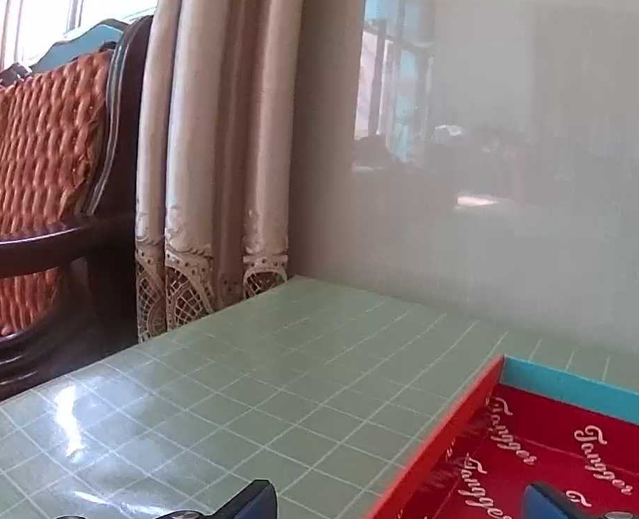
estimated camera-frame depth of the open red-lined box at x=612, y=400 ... 0.29 m
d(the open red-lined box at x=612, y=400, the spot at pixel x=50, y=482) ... 0.36 m
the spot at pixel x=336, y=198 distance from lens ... 0.70 m
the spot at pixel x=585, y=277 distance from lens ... 0.53 m
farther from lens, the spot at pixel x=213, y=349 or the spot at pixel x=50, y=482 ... the spot at pixel x=213, y=349
